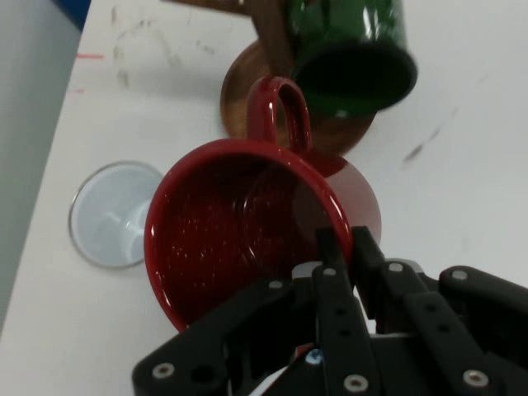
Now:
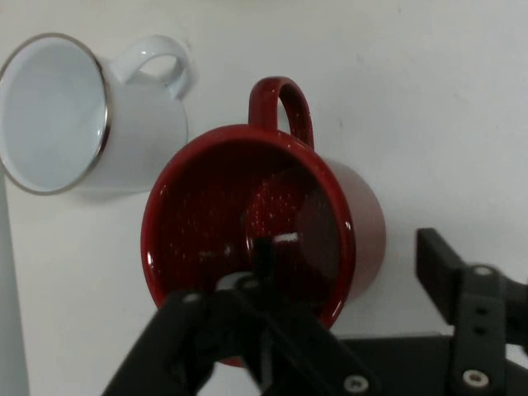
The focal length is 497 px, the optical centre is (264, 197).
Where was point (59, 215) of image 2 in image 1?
[67, 270]
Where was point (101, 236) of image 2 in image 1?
[97, 298]
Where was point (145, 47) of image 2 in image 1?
hidden
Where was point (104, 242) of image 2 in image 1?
[97, 304]
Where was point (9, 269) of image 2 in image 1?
out of view
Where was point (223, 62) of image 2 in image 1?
hidden
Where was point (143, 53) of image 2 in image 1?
hidden
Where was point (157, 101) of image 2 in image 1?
hidden
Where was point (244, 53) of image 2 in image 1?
hidden
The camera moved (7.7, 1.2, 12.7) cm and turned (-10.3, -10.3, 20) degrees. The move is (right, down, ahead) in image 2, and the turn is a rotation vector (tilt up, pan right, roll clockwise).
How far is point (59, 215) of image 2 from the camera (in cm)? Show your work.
Same point in image 1: (67, 270)
Lens distortion: small
Without the rotation = (67, 270) rotated by (10.3, 10.3, -20) degrees = (185, 224)
Disparity in x = 185 − 59 = 126 px
Pixels from centre = 185 − 264 = -79 px
Depth = (focal length × move right − pixels from centre × move ahead) / disparity = (497 × 7.7 − (-79) × 12.7) / 126 = (3826.9 − (-1003.3)) / 126 = 4830.2 / 126 = 38.3 cm
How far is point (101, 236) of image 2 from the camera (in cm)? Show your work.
Same point in image 1: (97, 298)
Lens distortion: small
Without the rotation = (97, 298) rotated by (10.3, 10.3, -20) degrees = (220, 239)
Disparity in x = 220 − 101 = 119 px
Pixels from centre = 220 − 264 = -44 px
Depth = (focal length × move right − pixels from centre × move ahead) / disparity = (497 × 7.7 − (-44) × 12.7) / 119 = (3826.9 − (-558.8)) / 119 = 4385.7 / 119 = 36.9 cm
